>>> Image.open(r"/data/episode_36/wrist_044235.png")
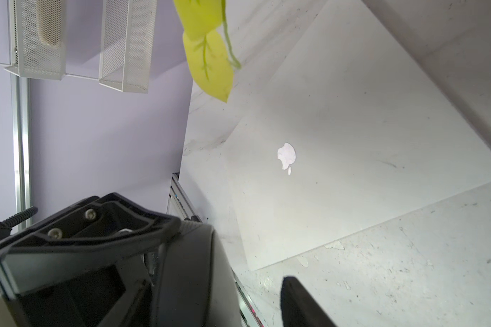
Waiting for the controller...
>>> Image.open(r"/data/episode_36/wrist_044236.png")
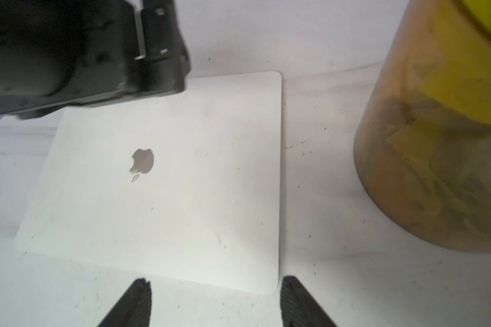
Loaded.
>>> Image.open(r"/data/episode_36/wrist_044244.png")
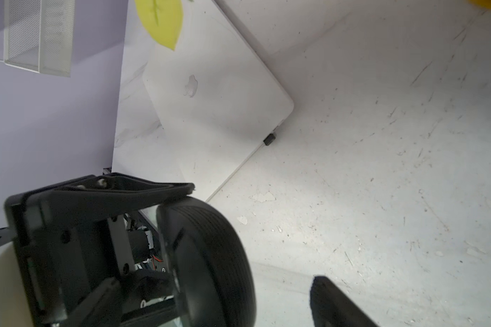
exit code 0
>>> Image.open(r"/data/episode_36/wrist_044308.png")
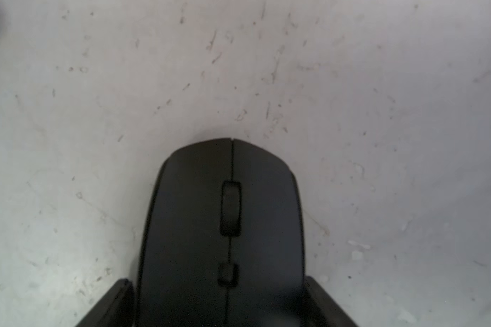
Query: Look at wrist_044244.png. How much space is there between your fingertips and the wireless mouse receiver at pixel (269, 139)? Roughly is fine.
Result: 22 centimeters
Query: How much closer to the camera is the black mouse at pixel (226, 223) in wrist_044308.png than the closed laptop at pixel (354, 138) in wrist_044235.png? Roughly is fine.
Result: 15 centimeters
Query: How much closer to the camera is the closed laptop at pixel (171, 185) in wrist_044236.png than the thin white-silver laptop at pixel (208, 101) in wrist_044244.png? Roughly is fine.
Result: 10 centimeters
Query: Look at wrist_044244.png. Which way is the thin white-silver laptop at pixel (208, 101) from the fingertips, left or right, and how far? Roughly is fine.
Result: 1 centimeter to the left
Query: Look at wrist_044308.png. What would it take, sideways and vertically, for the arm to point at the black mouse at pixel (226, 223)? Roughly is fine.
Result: 0 centimeters to the right, then 3 centimeters up
